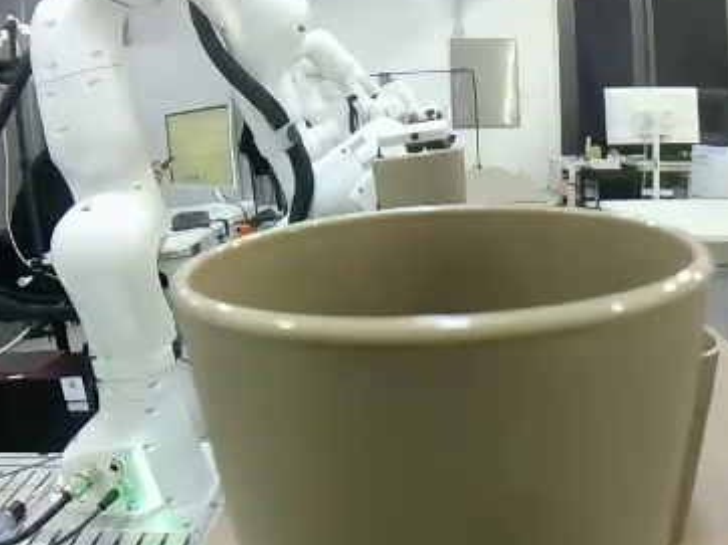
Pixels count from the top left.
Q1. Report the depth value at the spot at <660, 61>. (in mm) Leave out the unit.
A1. 5680

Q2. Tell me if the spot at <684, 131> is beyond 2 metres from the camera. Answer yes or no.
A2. Yes.

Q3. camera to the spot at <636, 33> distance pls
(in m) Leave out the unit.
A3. 5.639

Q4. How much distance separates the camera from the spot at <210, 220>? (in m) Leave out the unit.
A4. 2.985

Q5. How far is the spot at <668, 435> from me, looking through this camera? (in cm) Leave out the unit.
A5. 7.6

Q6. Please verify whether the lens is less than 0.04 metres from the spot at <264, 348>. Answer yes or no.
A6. No.

